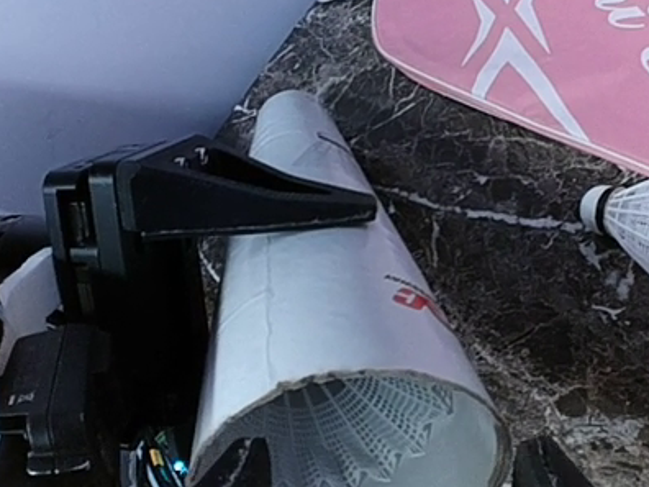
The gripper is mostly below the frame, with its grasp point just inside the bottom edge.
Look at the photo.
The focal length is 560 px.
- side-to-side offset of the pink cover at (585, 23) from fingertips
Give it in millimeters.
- 138 mm to the right
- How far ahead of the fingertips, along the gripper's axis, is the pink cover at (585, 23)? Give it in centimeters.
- about 32.4 cm
